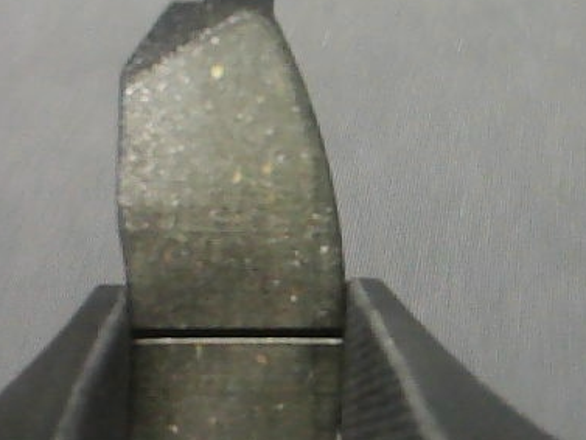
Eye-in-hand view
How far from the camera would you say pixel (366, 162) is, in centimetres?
38.8

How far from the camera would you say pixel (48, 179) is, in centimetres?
37.2

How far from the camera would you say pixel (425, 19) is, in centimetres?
43.0

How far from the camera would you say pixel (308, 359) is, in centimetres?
10.6

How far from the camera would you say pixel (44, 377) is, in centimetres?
8.9

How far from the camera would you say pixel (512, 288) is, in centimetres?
36.9

